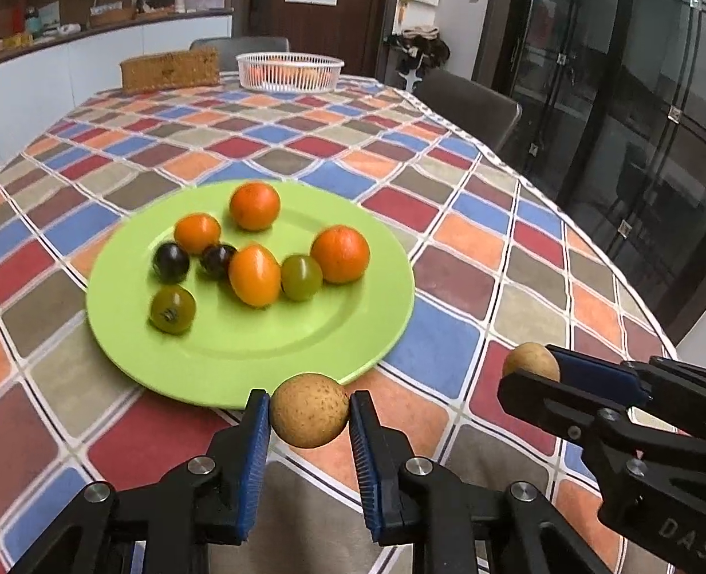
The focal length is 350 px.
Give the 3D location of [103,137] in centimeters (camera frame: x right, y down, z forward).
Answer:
(-39.5, -25.7, 43.2)

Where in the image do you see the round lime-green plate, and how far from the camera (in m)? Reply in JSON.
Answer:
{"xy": [221, 362], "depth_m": 0.171}

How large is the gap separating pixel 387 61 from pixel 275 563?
8.083ft

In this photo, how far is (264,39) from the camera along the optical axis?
101.7 cm

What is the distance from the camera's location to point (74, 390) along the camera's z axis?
0.147 m

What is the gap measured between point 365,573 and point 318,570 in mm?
21

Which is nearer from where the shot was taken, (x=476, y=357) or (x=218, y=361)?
(x=218, y=361)

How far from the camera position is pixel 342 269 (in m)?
0.224

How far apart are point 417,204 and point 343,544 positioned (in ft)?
1.048

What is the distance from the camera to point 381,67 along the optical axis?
200.0 cm

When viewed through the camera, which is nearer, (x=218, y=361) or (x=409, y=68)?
(x=218, y=361)

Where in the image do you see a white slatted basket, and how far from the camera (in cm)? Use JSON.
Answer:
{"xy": [288, 71], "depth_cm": 69.1}

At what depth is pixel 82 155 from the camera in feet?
1.231

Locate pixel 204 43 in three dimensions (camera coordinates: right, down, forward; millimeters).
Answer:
(-481, -868, 938)

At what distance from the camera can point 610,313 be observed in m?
0.299

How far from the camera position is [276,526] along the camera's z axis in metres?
0.126

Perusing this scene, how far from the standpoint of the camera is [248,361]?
0.176 metres

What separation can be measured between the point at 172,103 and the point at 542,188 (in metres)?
1.573

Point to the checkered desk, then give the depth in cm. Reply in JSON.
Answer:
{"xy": [513, 289], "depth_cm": 28.7}
